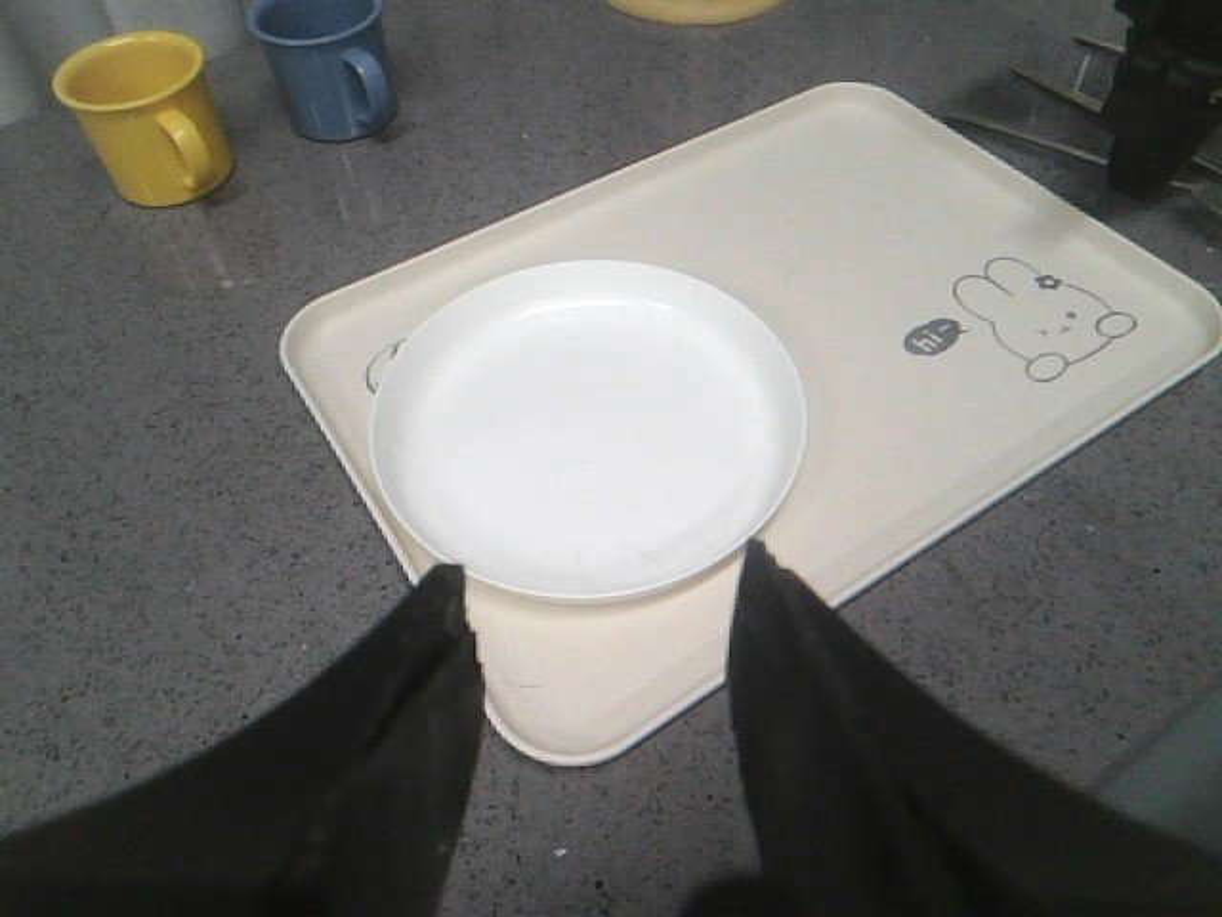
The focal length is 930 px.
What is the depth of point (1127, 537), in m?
0.37
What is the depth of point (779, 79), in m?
0.59
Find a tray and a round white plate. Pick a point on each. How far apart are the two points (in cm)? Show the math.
Tray: pixel (969, 325), depth: about 44.3 cm
Round white plate: pixel (592, 421), depth: about 41.2 cm
Gap across the image: about 18.2 cm
Depth gap = 44.3 - 41.2 = 3.1 cm
Total distance = sqrt(gap across the image^2 + depth gap^2) = sqrt(18.2^2 + 3.1^2) = 18.5 cm
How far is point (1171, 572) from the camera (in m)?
0.36
